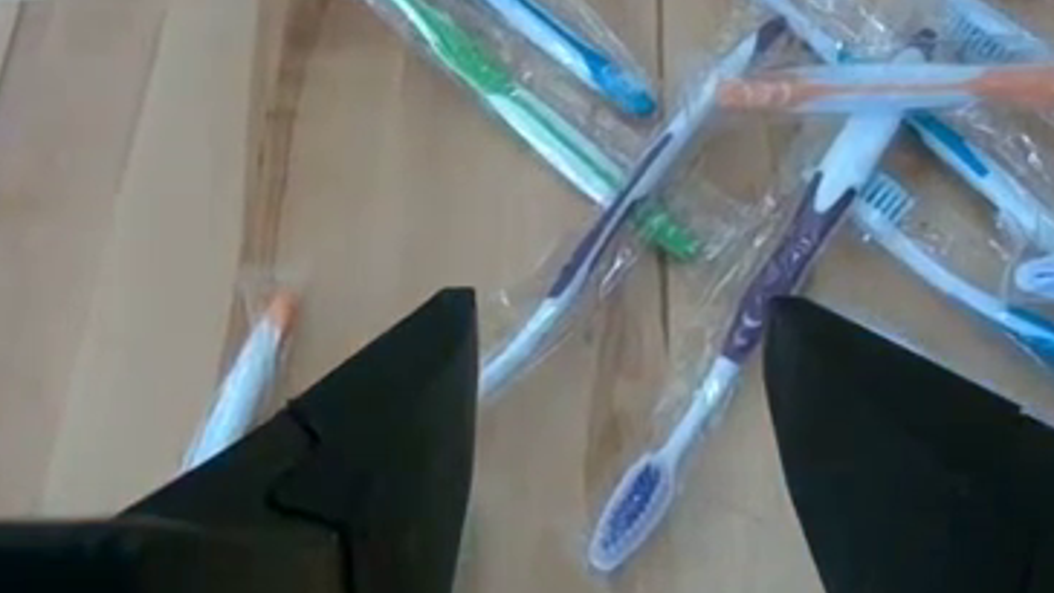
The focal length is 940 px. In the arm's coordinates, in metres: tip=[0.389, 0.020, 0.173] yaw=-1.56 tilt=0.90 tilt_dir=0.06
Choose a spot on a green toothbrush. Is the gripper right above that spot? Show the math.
Green toothbrush: pixel (551, 134)
Where the gripper would land: (617, 555)
Error right in the image ≈ -0.016 m
Error up in the image ≈ 0.123 m
Image right, in the arm's axes = (cos(yaw), sin(yaw)) = (cos(-1.56), sin(-1.56)) = (0.011, -1.000)
Image up, in the arm's axes = (-sin(yaw), cos(yaw)) = (1.000, 0.011)
Move = error right × image right + error up × image up = -0.016 × (0.011, -1.000) + 0.123 × (1.000, 0.011) = (0.123, 0.017) m
Goal = tip + move = (0.389, 0.020) + (0.123, 0.017) = (0.512, 0.037) m
Distance to move = √(0.123² + 0.017²) = 0.124 m
Lined up (within 0.02 m)? 0.124 ≥ 0.02, so no
